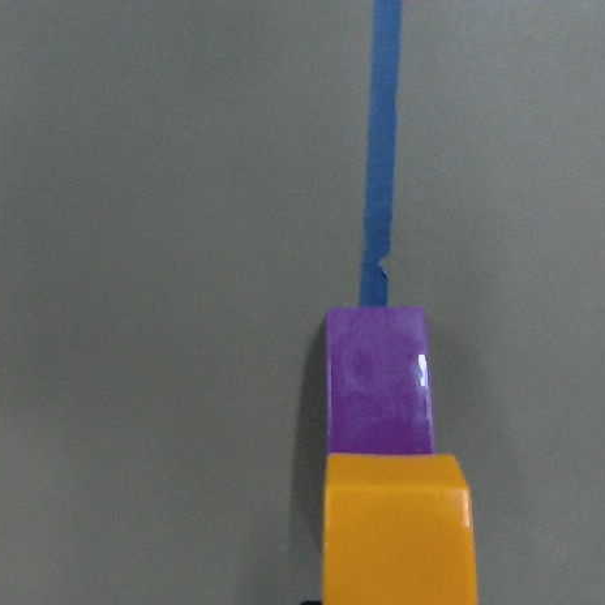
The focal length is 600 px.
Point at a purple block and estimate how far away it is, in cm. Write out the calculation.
Location: (376, 346)
Opposite edges: (327, 382), (428, 380)
Apparent size = √((428 - 327)² + (382 - 380)²) = 101 px
Real size ≈ 3.0 cm
Depth = focal length · real size / apparent size = 600 · 3.0 / 101 = 17.8 cm
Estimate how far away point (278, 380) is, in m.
0.209
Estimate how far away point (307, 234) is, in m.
0.210
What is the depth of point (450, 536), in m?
0.126
